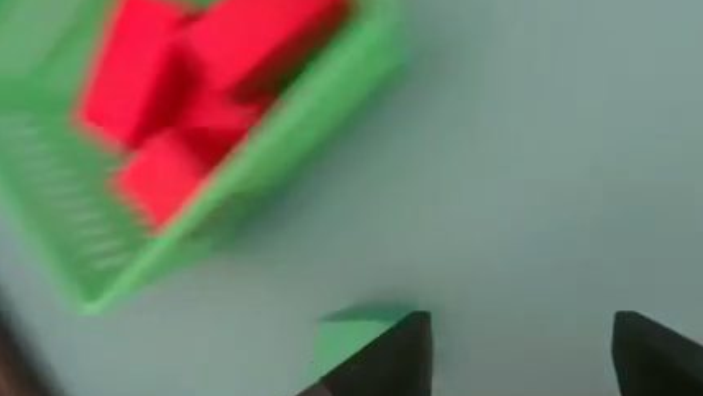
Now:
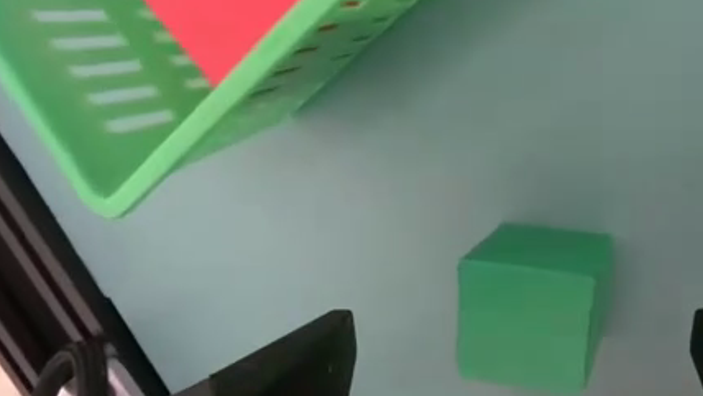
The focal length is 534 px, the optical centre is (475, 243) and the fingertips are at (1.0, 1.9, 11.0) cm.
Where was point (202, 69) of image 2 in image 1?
[153, 228]
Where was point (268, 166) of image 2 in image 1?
[198, 288]
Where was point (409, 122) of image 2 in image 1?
[289, 248]
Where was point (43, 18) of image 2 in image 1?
[60, 205]
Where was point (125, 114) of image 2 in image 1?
[106, 256]
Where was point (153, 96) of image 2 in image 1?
[122, 245]
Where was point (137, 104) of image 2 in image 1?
[113, 250]
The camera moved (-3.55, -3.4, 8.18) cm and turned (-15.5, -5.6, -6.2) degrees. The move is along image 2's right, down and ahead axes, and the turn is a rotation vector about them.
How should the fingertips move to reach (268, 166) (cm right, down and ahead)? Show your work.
Match in image 1: (198, 288)
Lens distortion: small
Corrected for the turn = (198, 288) rotated by (15.5, 5.6, 6.2) degrees = (261, 117)
Shift in y = 117 - 166 = -49 px
Pixels from centre = 117 - 243 = -126 px
Depth = (focal length * move down - pixels from centre * move ahead) / shift = (534 * (-3.4) - (-126) * 8.18) / (-49) = (-1815.6 - (-1030.68)) / (-49) = -784.92 / (-49) = 16.0 cm
Right of the camera = (x - centre x) * depth / focal length = (268 - 475) * 16.0 / 534 = -6.2 cm
Down from the camera = (y - centre y) * depth / focal length = (166 - 243) * 16.0 / 534 = -2.3 cm
From the fingertips = (right, down, depth) - fingertips = (-6.2, -2.3, 16.0) - (1.0, 1.9, 11.0) = (-7.2, -4.2, 5.0) cm
Would closing now pinch that exact spot? no
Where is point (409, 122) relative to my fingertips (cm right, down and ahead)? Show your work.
Match in image 1: (289, 248)
Lens distortion: small
Corrected for the turn = (289, 248) rotated by (15.5, 5.6, 6.2) degrees = (348, 85)
Shift in x = 348 - 409 = -61 px
Pixels from centre = 348 - 475 = -127 px
Depth = (focal length * move right - pixels from centre * move ahead) / shift = (534 * (-3.55) - (-127) * 8.18) / (-61) = (-1895.7 - (-1038.86)) / (-61) = -856.84 / (-61) = 14.0 cm
Right of the camera = (x - centre x) * depth / focal length = (409 - 475) * 14.0 / 534 = -1.7 cm
Down from the camera = (y - centre y) * depth / focal length = (122 - 243) * 14.0 / 534 = -3.2 cm
From the fingertips = (right, down, depth) - fingertips = (-1.7, -3.2, 14.0) - (1.0, 1.9, 11.0) = (-2.7, -5.1, 3.0) cm
Would closing now pinch that exact spot? no
